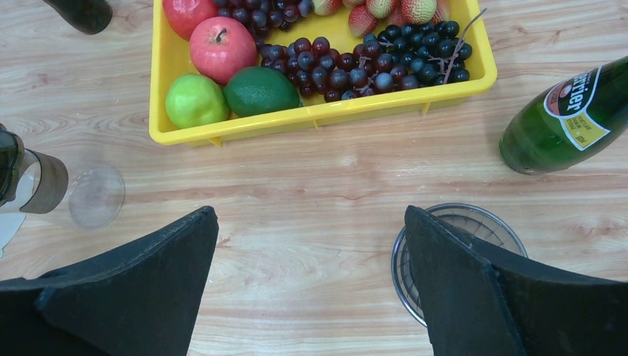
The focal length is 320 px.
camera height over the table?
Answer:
The camera is at 361mm.
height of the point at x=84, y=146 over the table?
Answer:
Its height is 0mm.
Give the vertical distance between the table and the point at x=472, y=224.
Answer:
Its height is 71mm.
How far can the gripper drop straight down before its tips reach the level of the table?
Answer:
The drop is 215mm.
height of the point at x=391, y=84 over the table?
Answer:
Its height is 50mm.
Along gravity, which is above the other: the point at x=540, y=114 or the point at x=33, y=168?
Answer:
The point at x=33, y=168 is higher.
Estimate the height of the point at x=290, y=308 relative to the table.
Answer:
It's 0mm up.
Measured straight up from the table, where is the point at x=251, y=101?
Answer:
It's 60mm up.
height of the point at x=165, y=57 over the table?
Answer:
Its height is 53mm.
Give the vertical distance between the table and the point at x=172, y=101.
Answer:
It's 68mm up.
